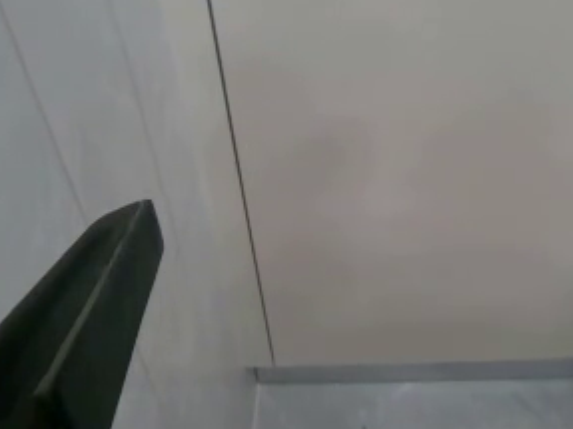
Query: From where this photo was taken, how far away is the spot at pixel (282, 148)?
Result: 20.9 in
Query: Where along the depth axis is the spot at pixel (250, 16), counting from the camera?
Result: 18.1 in
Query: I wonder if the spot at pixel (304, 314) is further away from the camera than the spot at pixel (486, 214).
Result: Yep
